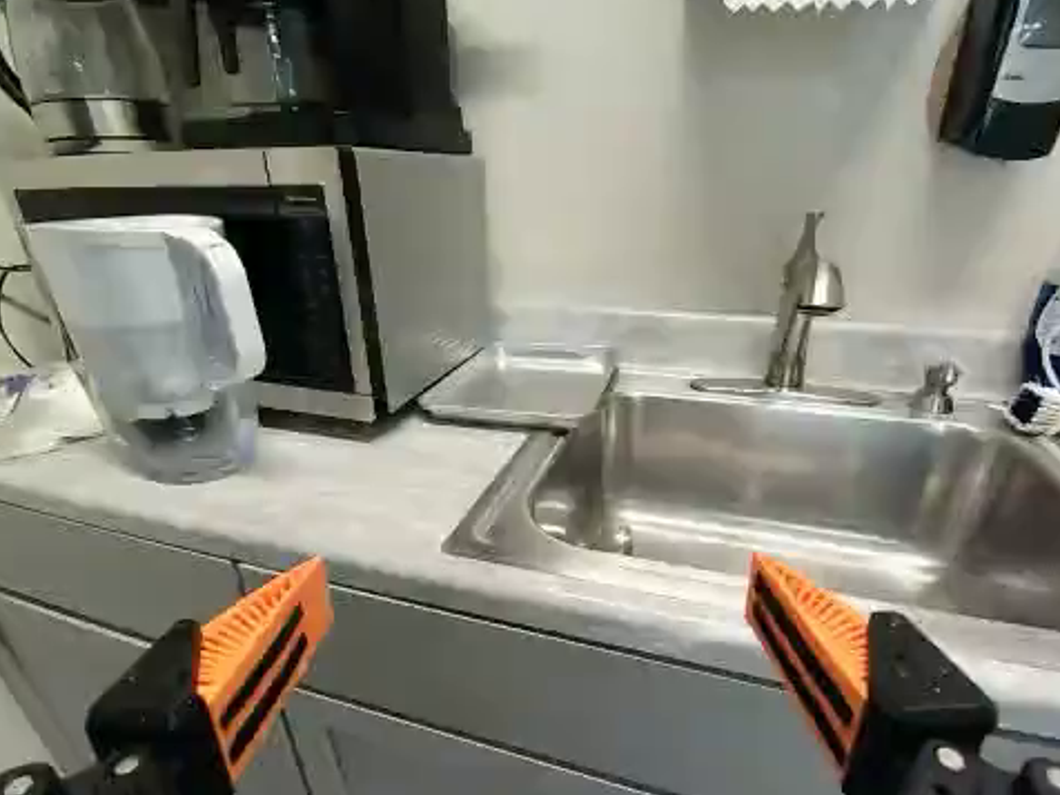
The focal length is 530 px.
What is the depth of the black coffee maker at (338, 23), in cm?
60.5
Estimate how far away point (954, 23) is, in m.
0.63
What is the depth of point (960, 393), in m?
0.77
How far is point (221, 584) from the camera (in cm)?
51.9
